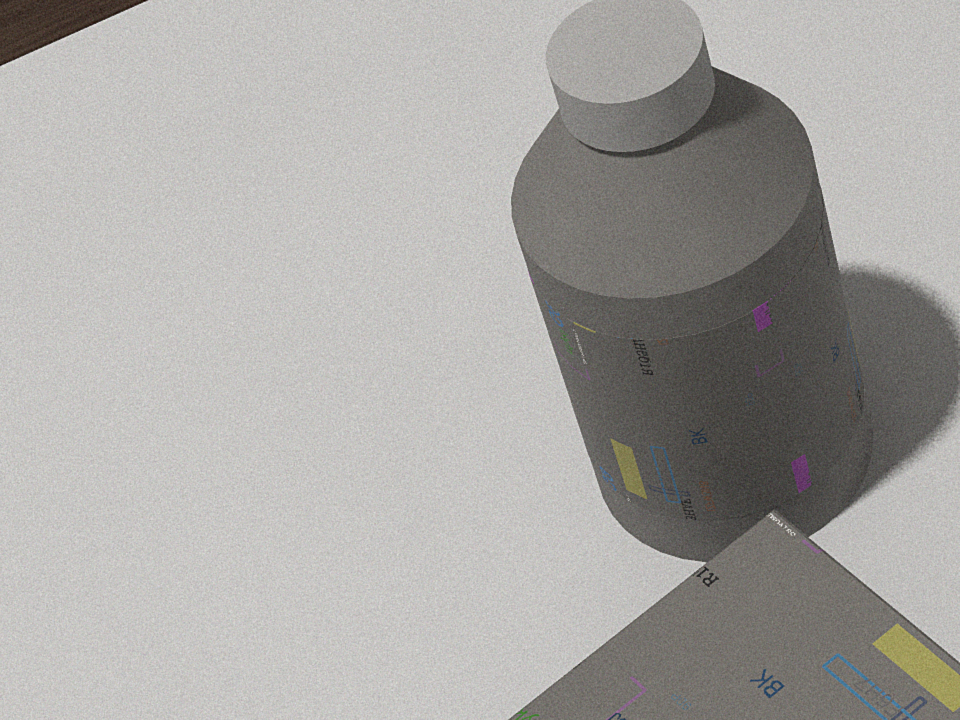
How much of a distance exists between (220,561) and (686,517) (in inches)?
4.28

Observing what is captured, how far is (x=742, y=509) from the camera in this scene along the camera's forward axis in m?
0.645

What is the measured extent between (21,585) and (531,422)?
119mm

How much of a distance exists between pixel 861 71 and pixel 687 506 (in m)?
0.146

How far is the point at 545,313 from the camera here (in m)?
0.626

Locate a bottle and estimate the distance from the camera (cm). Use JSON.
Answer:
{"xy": [689, 285], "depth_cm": 59.5}

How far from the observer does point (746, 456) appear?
63.4 cm

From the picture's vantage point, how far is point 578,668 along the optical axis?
61.6 centimetres

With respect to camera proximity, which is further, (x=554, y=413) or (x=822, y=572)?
(x=554, y=413)

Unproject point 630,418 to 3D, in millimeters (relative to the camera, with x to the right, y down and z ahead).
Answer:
(30, 12, 629)

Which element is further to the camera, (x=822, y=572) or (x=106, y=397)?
(x=106, y=397)

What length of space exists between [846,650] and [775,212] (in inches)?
3.35

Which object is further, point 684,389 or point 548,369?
point 548,369

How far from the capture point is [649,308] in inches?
23.59

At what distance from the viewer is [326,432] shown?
0.709 metres

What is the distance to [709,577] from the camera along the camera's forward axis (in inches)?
24.51

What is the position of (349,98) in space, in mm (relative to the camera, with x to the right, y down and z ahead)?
(-32, -65, 778)

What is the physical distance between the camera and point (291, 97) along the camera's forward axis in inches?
30.84
